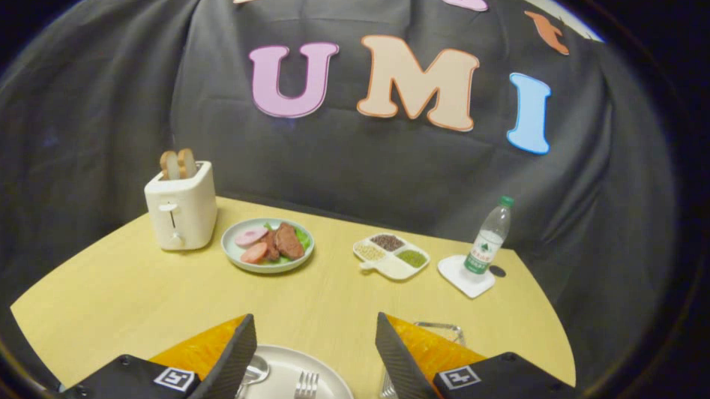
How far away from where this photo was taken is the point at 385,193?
72.2cm

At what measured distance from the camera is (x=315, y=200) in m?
0.767

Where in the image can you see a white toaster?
(182,205)

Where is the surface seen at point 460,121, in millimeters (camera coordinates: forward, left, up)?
(599, -293, 246)

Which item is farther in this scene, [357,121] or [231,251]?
[357,121]

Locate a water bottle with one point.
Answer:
(488, 238)

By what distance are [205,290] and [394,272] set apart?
1.208 feet

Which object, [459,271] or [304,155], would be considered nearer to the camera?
[459,271]

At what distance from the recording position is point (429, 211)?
0.719 meters

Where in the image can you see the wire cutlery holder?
[441, 329]

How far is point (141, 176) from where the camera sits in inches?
26.79

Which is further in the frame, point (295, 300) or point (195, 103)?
point (195, 103)

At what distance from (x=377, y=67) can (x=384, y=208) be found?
1.549 ft

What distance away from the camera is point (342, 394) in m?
0.199

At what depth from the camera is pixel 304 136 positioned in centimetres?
68.7

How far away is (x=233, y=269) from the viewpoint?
419 mm

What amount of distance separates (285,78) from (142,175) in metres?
0.682

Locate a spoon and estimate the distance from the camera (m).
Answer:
(253,371), 0.211 m

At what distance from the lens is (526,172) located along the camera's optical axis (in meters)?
0.603

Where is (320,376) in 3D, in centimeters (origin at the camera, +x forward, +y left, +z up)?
(22.7, 3.4, -24.9)

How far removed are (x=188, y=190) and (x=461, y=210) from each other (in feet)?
2.336
